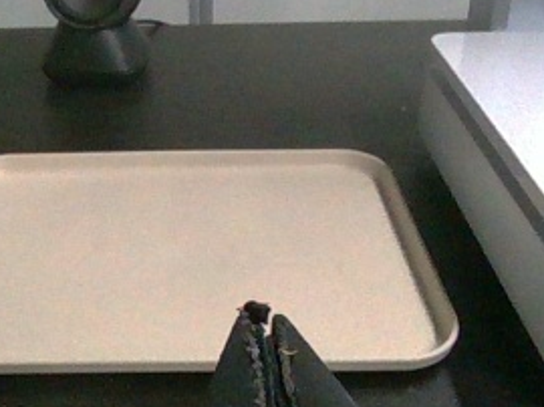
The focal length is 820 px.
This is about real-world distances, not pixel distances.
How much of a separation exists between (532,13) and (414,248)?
0.897 feet

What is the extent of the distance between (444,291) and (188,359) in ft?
0.472

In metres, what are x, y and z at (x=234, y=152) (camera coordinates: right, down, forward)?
(-0.028, -0.037, 0.587)

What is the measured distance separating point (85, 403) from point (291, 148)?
28.4cm

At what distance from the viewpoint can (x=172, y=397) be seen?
0.395 m

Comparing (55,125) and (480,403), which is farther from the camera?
(55,125)

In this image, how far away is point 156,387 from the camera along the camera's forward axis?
400mm

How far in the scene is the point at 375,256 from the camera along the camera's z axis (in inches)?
19.48

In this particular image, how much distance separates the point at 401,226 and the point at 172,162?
0.172 m

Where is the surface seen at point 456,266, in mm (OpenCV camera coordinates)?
(106, 37, 488)

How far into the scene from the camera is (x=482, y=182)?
47.2 centimetres

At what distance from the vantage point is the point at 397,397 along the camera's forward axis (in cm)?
39.9

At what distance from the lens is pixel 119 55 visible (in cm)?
70.8

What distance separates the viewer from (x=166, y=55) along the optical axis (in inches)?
30.25

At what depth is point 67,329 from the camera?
432 millimetres

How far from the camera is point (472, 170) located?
0.488m

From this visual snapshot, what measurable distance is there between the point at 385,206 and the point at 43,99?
12.45 inches

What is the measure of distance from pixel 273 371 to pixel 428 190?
0.488 m

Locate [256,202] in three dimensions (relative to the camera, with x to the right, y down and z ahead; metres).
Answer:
(-0.011, -0.001, 0.546)
